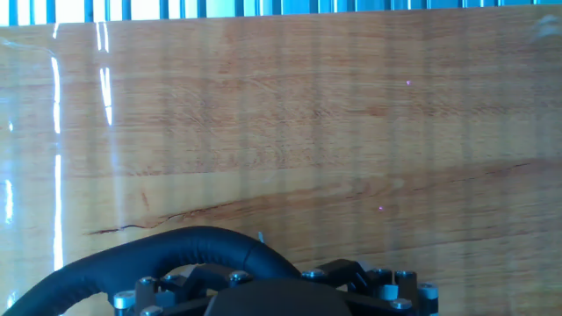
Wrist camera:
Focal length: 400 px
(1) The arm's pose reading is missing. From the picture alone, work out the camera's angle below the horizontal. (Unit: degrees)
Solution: approx. 89 deg
